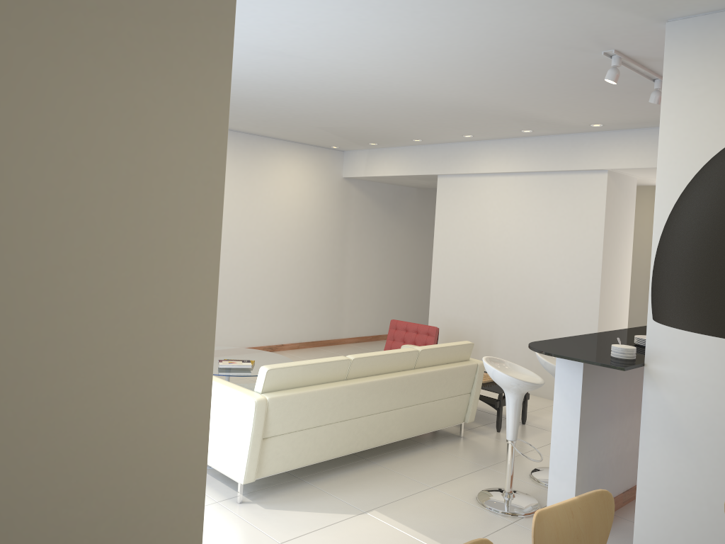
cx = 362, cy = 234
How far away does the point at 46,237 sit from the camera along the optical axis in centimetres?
170

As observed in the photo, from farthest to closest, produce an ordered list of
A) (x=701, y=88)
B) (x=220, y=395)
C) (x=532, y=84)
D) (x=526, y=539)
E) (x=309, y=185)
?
1. (x=309, y=185)
2. (x=532, y=84)
3. (x=220, y=395)
4. (x=526, y=539)
5. (x=701, y=88)

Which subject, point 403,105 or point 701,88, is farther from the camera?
point 403,105

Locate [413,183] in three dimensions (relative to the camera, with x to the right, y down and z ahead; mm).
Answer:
(850, -870, 10524)

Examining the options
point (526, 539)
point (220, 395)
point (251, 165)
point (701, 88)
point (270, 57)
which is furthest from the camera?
point (251, 165)

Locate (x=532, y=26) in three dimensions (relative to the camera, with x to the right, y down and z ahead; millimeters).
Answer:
(1049, -1284, 3862)

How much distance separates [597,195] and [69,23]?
6.56m

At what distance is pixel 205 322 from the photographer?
205 cm

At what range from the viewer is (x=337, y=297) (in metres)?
10.3

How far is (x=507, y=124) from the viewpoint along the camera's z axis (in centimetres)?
708

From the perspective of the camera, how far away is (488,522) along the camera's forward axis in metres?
4.15

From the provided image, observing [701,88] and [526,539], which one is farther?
[526,539]

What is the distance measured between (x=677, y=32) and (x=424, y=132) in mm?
4502

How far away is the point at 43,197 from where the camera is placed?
66.5 inches

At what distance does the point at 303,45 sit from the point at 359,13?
2.77 feet

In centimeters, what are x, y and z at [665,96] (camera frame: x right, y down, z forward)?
(174, -80, 361)

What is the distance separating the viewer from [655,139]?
672cm

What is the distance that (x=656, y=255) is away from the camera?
137 centimetres

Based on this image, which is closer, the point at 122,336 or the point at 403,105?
the point at 122,336

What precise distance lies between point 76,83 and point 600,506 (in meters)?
2.40

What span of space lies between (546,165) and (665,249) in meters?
6.59

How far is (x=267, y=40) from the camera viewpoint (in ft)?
14.7

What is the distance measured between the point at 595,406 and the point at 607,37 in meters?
2.41
